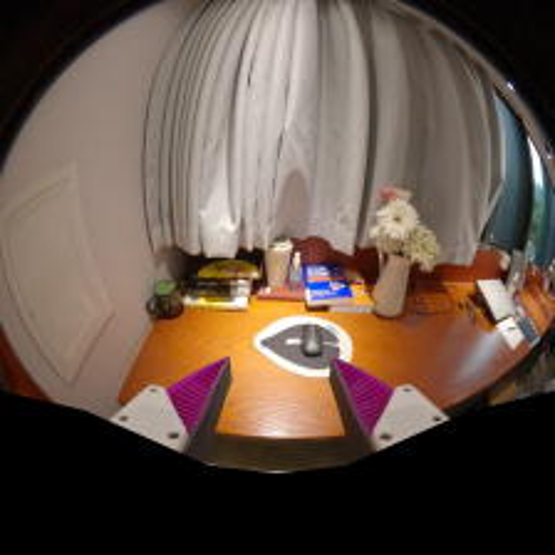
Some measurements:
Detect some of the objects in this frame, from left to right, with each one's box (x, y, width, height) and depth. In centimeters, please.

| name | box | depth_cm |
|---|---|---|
| dark green mug | [146, 280, 37, 40] | 58.1 |
| cream tumbler | [265, 238, 27, 49] | 66.2 |
| clear spray bottle | [287, 253, 15, 37] | 68.2 |
| black computer mouse | [300, 325, 22, 32] | 54.0 |
| blue book | [302, 263, 52, 44] | 71.7 |
| white flower | [369, 198, 50, 42] | 48.1 |
| white flower vase | [372, 255, 39, 62] | 61.8 |
| white flower | [377, 235, 27, 18] | 53.7 |
| white flower | [404, 223, 37, 50] | 48.6 |

